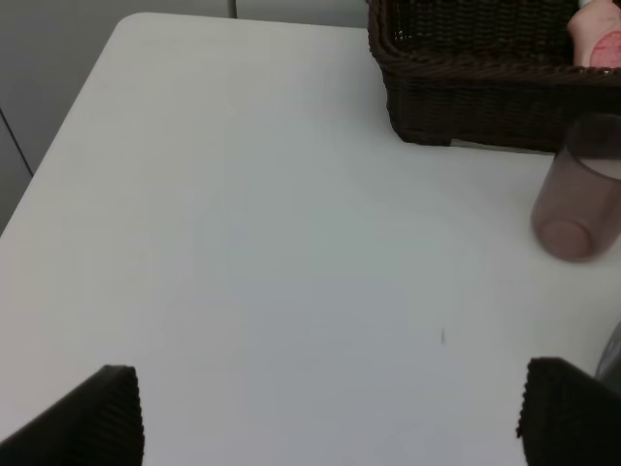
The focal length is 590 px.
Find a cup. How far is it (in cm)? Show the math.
Pixel: (576, 211)
Edges: (576, 121), (576, 260)
Apparent span = 260 - 121 = 139 px
True span ~ 10.6 cm
Depth = focal length * true span / apparent span = 590 * 10.6 / 139 = 45.0 cm
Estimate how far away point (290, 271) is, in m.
0.448
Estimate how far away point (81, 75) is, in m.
0.736
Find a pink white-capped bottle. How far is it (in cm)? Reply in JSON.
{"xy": [594, 28], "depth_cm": 53.2}
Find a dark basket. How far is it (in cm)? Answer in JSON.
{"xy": [477, 70], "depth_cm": 44.8}
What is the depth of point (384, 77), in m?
0.485
